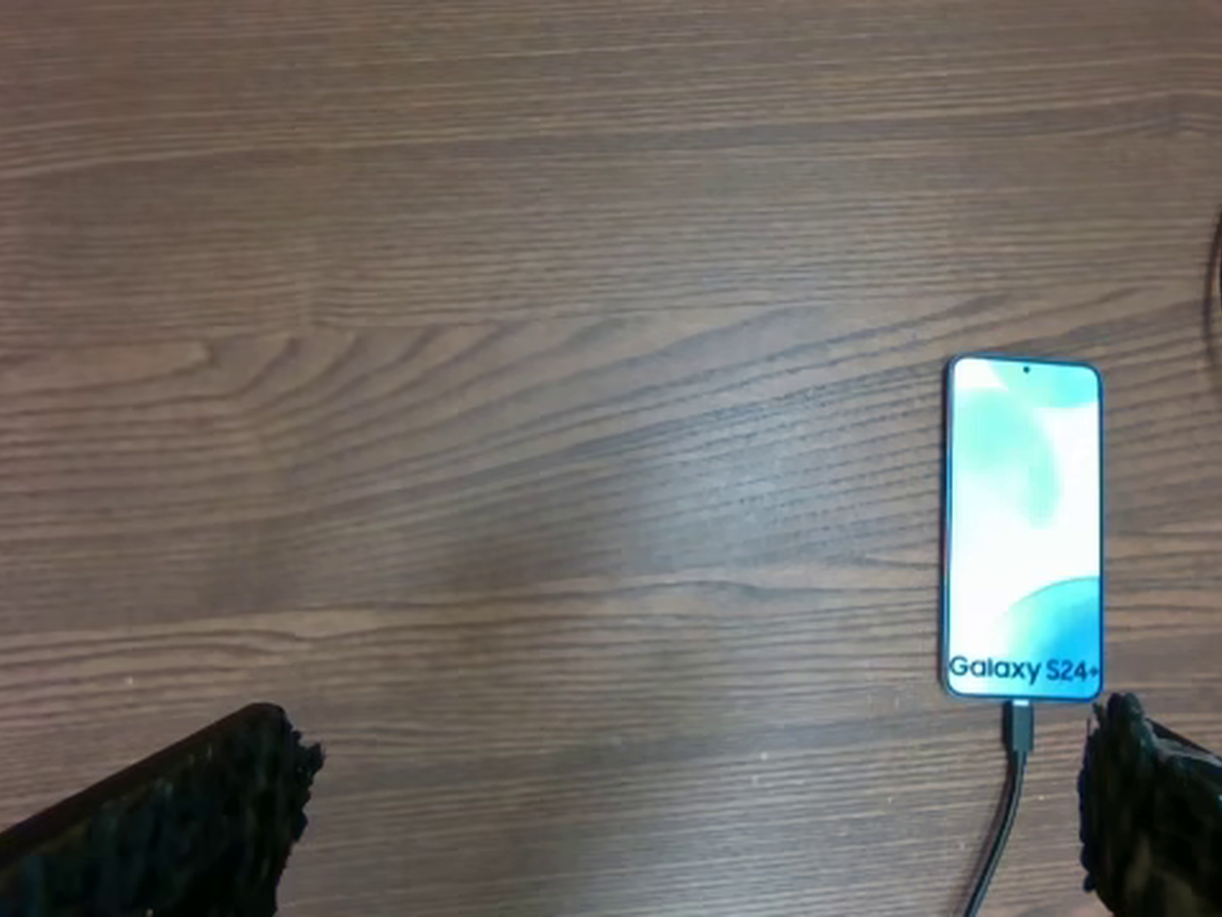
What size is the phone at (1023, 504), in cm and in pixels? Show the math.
Real size ≈ 15.7 cm
Opposite edges: (1023, 357), (1023, 696)
Apparent size = 696 - 357 = 339 px
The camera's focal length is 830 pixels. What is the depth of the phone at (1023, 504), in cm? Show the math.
Depth = focal length × real size / apparent size = 830 × 15.7 / 339 = 38.4 cm
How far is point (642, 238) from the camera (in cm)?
39.3
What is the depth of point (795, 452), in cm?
38.6
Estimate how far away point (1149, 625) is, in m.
0.39
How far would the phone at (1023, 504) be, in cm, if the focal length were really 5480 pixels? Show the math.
Depth = focal length × real size / apparent size = 5480 × 15.7 / 339 = 253.8 cm
